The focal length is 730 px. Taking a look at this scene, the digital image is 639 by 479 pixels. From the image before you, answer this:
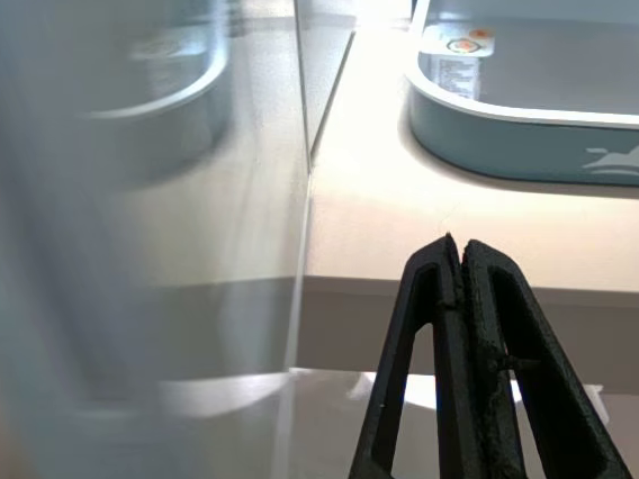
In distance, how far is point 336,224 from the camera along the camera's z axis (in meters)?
0.538

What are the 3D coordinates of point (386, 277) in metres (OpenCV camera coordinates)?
(0.045, 0.026, 0.488)

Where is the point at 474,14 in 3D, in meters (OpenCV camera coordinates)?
(0.174, -0.251, 0.825)

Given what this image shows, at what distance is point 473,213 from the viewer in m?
0.542

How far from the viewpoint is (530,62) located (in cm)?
74.8

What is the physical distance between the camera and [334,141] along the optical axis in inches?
24.73

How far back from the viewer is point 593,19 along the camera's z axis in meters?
0.808

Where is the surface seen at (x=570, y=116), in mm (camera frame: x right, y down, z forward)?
(189, -93, 541)

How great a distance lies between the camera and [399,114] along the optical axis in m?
0.660

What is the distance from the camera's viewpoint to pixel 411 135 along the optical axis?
634 millimetres

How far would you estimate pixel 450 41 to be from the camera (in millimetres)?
628

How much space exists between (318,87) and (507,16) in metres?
0.313

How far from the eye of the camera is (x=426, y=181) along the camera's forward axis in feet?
1.899
